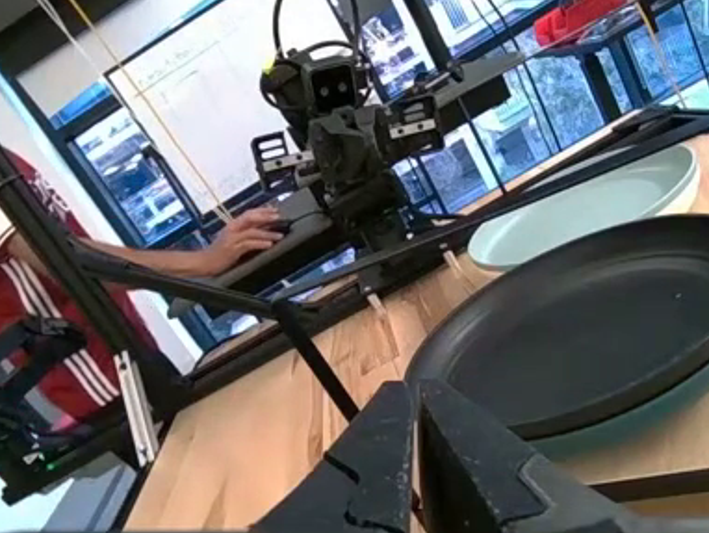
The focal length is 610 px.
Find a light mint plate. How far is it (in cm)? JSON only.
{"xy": [568, 216], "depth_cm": 52.8}
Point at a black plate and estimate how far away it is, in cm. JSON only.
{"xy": [596, 325], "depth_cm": 34.8}
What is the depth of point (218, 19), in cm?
327.6
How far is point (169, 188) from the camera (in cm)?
362.7
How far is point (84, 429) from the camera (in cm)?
87.8
